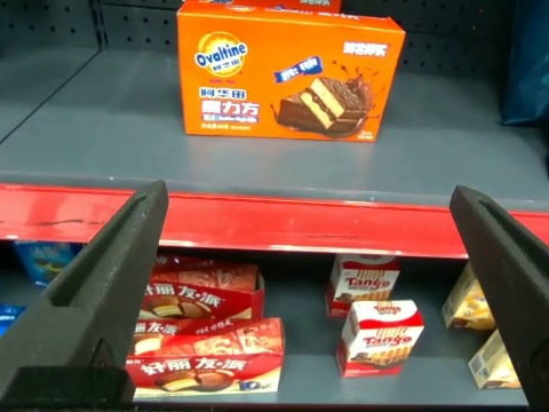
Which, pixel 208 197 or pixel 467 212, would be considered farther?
pixel 208 197

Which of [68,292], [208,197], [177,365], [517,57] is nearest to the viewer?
[68,292]

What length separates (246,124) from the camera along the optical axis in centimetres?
32.6

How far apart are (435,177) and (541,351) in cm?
24.6

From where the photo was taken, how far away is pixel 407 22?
1.542 ft

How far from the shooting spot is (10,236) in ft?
0.907

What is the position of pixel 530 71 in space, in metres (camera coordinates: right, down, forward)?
(0.268, -0.141, 0.385)

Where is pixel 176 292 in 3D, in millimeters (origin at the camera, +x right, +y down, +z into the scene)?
(-149, 132, 581)

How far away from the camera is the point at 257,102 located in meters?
0.315

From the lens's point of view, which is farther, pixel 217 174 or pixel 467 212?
pixel 217 174

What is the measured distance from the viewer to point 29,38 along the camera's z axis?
48.0cm

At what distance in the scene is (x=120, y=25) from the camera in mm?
474

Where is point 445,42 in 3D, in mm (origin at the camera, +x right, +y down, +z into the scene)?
(224, -213, 483)

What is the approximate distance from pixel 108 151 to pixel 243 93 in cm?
11.8

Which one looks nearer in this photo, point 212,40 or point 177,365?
point 212,40

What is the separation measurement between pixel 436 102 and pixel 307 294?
40.6 centimetres

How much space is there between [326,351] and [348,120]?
417 mm

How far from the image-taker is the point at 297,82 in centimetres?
30.5

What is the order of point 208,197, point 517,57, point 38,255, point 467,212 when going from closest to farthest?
1. point 467,212
2. point 208,197
3. point 517,57
4. point 38,255

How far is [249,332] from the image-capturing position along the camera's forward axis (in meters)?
0.502

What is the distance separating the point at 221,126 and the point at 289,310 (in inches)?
16.81

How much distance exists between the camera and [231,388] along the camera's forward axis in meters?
0.534

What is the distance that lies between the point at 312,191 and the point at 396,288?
19.82 inches
